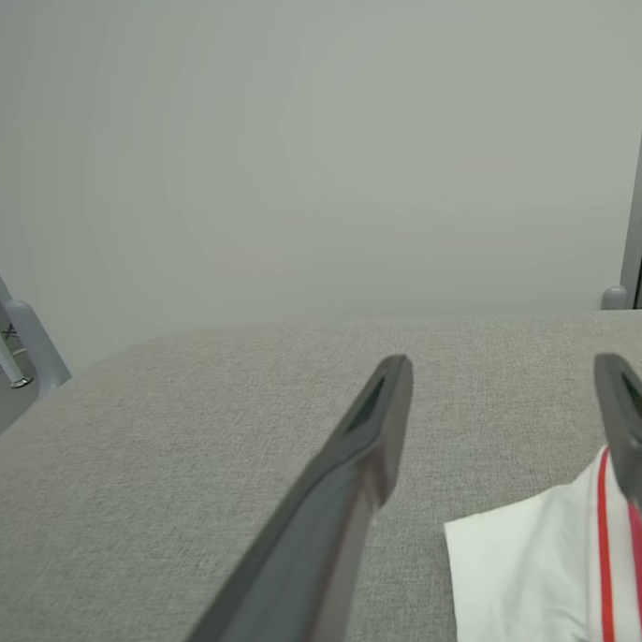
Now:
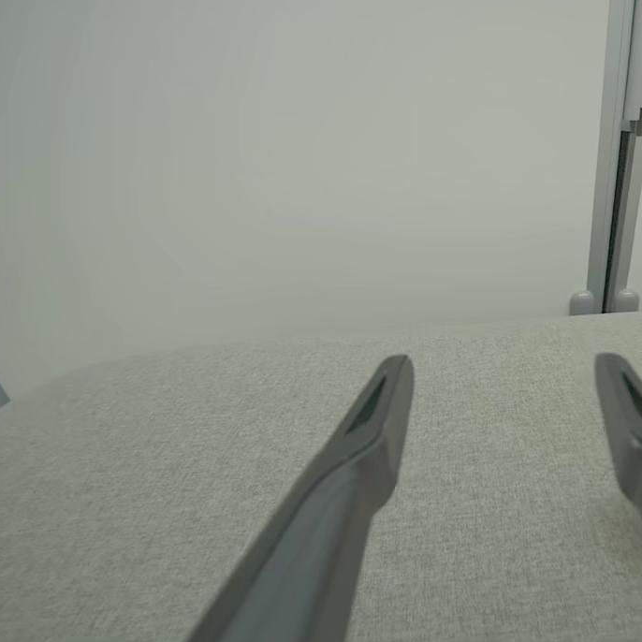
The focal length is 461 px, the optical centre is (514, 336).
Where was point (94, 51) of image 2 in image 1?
[161, 37]
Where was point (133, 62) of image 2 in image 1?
[198, 49]
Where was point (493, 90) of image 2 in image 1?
[540, 85]
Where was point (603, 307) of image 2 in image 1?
[634, 302]
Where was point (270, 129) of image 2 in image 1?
[324, 118]
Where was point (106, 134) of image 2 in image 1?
[169, 117]
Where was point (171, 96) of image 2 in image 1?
[232, 83]
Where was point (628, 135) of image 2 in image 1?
out of view
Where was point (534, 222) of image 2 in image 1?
[572, 216]
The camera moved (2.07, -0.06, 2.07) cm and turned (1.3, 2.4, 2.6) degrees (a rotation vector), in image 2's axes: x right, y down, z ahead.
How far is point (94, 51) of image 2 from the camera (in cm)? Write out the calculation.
Same point in image 1: (161, 37)
Lens distortion: too large to triangulate
Depth ≈ 50.0 cm
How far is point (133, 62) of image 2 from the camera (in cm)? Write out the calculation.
Same point in image 1: (198, 49)
Lens distortion: too large to triangulate
Depth ≈ 51.1 cm
